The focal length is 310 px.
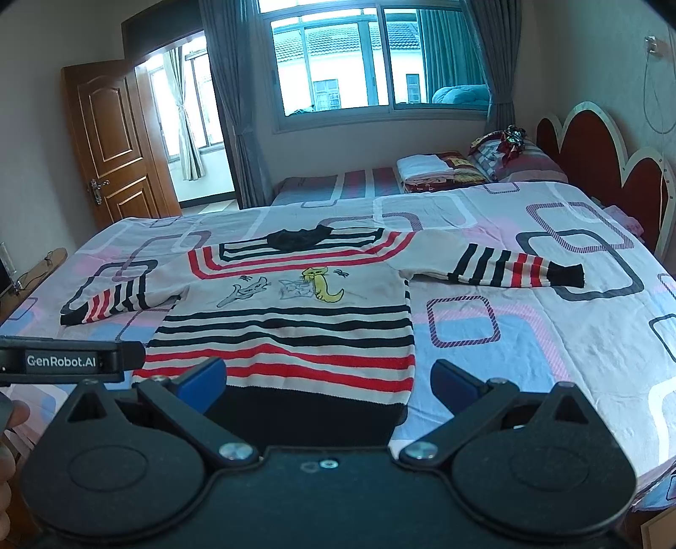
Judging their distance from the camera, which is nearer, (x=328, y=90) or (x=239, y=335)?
(x=239, y=335)

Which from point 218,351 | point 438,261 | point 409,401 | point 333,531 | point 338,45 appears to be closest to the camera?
point 333,531

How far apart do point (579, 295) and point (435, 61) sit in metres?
3.356

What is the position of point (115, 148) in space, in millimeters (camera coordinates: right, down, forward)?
(-1591, -1058, 1749)

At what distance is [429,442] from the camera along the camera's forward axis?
0.204ft

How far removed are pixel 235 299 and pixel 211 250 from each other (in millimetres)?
234

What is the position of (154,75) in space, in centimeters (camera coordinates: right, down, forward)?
(-229.8, -279.9, 288.0)

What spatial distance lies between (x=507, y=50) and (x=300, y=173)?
1.866 metres

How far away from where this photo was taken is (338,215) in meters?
0.813

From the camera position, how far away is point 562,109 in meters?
1.478

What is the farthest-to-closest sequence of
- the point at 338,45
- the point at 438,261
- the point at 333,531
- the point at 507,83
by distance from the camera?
the point at 338,45 → the point at 507,83 → the point at 438,261 → the point at 333,531

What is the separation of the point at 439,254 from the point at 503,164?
4.425 ft

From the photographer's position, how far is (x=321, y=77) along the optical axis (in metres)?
2.678

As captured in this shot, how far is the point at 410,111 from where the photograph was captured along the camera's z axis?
1.982 metres

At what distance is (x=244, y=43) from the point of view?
5.285 ft

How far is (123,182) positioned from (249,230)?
5.969 ft

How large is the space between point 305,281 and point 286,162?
187.0 cm

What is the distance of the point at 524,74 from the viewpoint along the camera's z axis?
1.588 metres

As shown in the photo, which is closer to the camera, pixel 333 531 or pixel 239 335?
pixel 333 531

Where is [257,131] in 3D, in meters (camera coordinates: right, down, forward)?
(-0.539, -1.168, 2.044)

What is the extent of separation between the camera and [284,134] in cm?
207.0

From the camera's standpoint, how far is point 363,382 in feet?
1.228

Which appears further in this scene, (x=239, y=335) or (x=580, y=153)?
(x=580, y=153)
